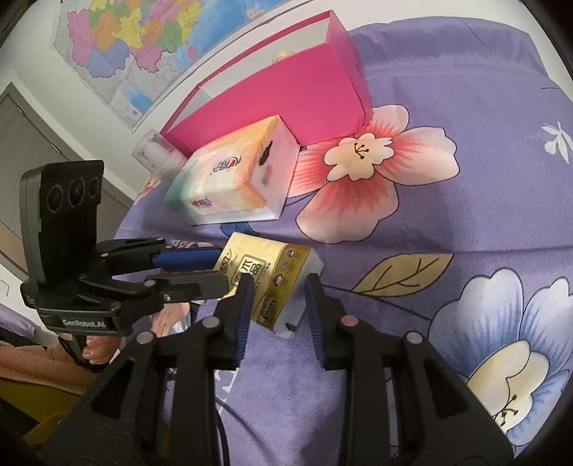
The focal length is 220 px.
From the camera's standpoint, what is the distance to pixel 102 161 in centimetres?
13.8

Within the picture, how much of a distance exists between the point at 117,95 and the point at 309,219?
0.813 meters

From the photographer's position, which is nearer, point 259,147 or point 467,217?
point 467,217

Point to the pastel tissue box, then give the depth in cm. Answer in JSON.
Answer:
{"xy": [232, 186], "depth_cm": 15.7}

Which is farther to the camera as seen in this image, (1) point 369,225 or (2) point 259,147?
(2) point 259,147

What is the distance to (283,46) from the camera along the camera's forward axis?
0.252 metres

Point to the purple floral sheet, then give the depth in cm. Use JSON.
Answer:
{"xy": [465, 215], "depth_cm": 9.8}

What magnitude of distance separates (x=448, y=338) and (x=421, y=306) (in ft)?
0.081

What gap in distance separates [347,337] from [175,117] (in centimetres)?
37.8

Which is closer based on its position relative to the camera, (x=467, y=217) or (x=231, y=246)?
(x=467, y=217)

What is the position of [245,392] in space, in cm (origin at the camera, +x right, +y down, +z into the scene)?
(-2.2, 11.4, 11.8)

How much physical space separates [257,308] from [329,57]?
0.181 meters

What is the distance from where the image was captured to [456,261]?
89mm

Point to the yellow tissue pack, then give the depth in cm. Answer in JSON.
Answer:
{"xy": [266, 283], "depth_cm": 12.9}

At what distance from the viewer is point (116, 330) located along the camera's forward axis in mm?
84

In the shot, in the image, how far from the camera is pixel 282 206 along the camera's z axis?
18.6 cm

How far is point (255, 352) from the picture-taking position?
132 millimetres

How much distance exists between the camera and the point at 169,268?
160 mm

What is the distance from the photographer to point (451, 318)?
0.078 m

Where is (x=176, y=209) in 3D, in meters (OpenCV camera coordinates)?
(-0.111, -0.017, 0.225)

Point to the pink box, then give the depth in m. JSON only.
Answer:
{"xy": [283, 96], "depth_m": 0.169}
